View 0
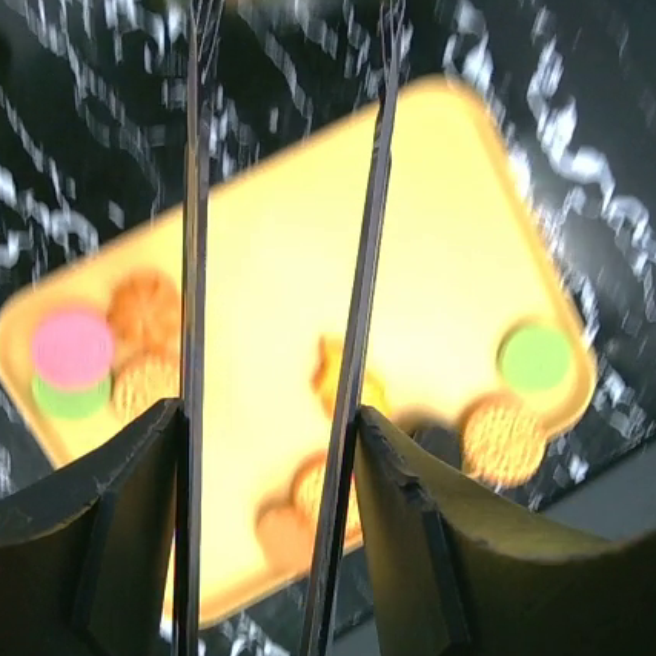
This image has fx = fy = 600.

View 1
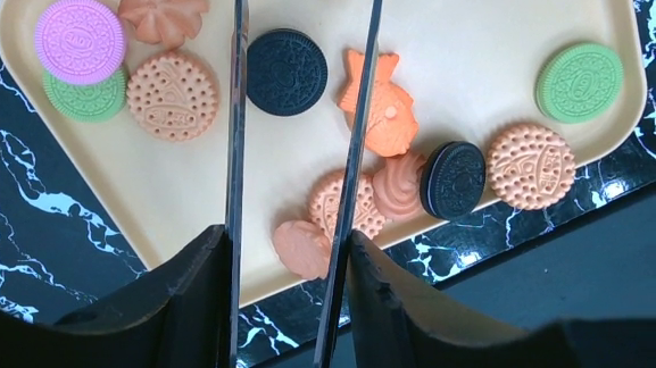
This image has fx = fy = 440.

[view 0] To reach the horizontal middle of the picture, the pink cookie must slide right.
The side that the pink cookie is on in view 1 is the left.
